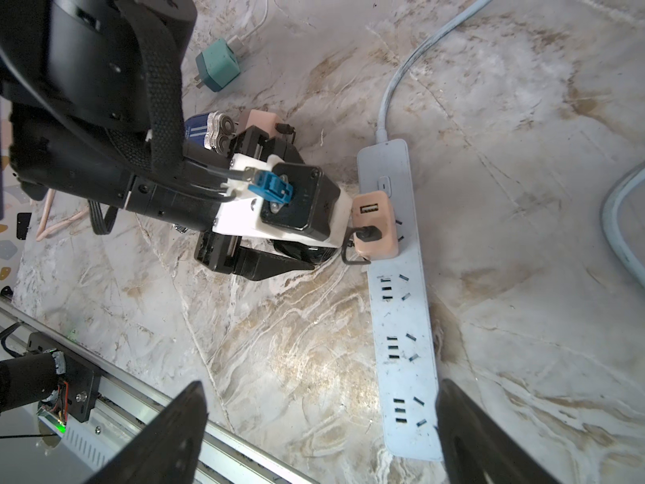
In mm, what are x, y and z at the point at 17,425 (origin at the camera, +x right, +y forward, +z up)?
(-515, 455, -289)

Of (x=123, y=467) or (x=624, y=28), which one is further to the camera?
(x=624, y=28)

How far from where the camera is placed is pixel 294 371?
10.64 inches

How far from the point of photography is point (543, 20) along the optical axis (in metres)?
0.220

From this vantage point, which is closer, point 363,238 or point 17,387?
point 363,238

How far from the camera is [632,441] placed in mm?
173

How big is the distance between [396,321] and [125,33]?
0.713 ft

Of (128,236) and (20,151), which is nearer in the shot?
(20,151)

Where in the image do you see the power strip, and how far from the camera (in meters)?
[401,336], 0.208 meters

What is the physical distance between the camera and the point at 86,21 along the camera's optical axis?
0.102m

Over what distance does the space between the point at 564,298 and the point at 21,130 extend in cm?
33.6

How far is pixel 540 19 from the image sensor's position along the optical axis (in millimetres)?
221

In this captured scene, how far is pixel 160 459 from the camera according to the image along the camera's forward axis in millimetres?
69

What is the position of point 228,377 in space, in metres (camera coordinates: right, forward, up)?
(-0.104, 0.301, -0.140)

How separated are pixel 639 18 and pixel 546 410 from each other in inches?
10.67

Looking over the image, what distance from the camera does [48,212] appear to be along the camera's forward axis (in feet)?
1.656

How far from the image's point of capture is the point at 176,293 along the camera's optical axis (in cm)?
34.8

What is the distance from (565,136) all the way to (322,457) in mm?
320
